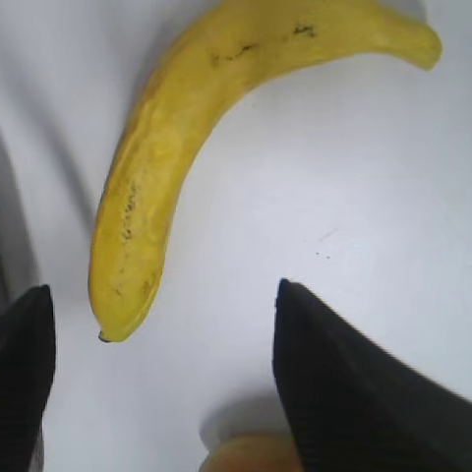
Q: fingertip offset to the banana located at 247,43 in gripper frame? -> right 1.3 in / up 2.3 in / forward 3.3 in
